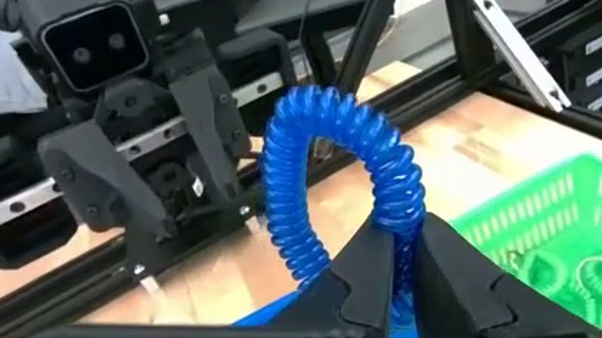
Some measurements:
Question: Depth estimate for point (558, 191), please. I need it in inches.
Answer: 11.8 in.

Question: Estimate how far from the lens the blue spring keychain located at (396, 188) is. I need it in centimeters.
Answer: 9.3 cm.

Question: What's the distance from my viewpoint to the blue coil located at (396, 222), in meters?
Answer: 0.092 m.

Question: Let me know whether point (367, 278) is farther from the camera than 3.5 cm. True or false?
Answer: True.

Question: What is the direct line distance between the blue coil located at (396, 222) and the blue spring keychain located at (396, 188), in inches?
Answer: 0.3 in.

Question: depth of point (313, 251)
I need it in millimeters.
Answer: 114 mm.

